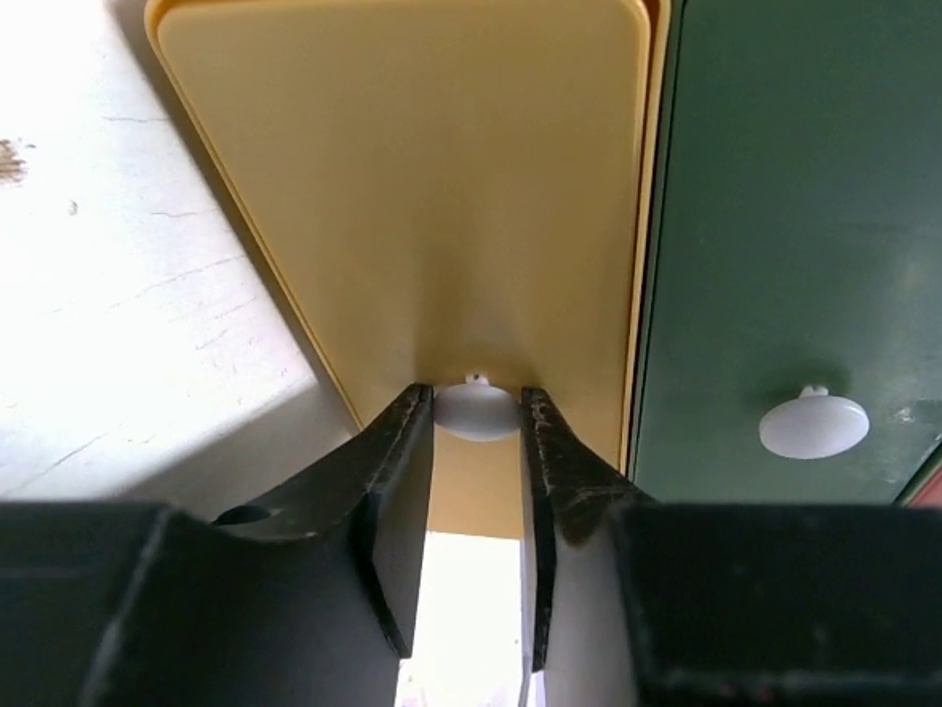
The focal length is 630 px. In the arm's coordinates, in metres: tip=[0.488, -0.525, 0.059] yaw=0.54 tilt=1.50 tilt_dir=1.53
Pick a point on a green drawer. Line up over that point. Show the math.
Green drawer: at (837, 250)
Spot straight below the gripper: (477, 399)
Offset right in the picture ≈ -0.040 m, ignoring height (the point only appears right of the landing spot because of the viewpoint)
Offset up in the picture ≈ 0.024 m
Picture right, in the arm's axes = (cos(yaw), sin(yaw)) = (cos(0.54), sin(0.54)) = (0.858, 0.514)
Picture up, in the arm's axes = (-sin(yaw), cos(yaw)) = (-0.514, 0.858)
Move = offset right × picture right + offset up × picture up = -0.040 × (0.858, 0.514) + 0.024 × (-0.514, 0.858) = (-0.047, 0.000) m
Target = tip + move = (0.488, -0.525) + (-0.047, 0.000) = (0.441, -0.525) m
Distance to move = √((-0.047)² + 0.000²) = 0.047 m
Lined up to begin with (within 0.02 m)? 0.047 ≥ 0.02, so no
